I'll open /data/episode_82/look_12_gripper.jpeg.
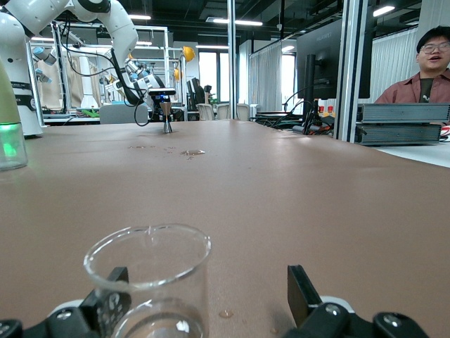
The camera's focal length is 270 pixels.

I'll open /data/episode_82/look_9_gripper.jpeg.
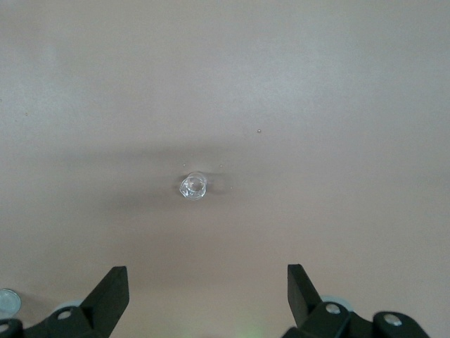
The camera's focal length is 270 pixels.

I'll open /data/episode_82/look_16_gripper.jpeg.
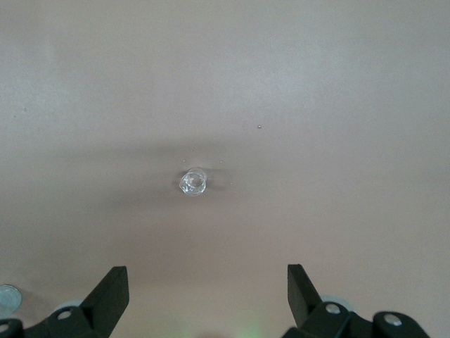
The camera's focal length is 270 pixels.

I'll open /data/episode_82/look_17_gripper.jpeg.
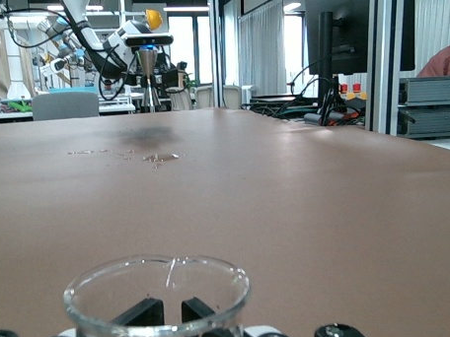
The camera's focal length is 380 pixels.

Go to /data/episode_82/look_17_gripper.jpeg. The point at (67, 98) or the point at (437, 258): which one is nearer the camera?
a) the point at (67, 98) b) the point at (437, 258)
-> b)
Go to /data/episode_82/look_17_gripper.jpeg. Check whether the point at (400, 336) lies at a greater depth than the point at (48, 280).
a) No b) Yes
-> a)
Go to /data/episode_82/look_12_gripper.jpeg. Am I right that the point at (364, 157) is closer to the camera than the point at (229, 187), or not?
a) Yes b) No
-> b)
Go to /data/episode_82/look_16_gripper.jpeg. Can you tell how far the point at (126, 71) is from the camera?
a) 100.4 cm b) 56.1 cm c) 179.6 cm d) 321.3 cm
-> b)
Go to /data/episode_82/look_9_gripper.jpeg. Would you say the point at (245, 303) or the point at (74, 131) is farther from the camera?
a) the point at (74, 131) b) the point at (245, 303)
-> b)
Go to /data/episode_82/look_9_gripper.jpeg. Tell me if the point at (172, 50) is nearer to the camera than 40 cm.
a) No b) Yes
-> a)
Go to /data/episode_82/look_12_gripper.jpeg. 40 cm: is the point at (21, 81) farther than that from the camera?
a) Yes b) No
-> a)
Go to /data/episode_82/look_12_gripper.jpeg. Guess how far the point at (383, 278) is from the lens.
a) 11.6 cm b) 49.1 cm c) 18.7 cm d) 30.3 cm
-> c)
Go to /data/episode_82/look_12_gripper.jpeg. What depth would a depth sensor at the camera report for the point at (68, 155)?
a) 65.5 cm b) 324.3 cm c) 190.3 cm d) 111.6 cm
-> a)
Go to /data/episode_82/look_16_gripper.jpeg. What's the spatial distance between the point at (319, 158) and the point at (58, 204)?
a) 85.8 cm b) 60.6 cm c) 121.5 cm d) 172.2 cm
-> b)
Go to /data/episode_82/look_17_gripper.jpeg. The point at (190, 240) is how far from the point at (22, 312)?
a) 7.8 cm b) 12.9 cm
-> b)
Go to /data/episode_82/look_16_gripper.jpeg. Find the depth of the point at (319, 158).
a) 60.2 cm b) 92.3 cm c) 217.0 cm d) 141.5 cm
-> a)
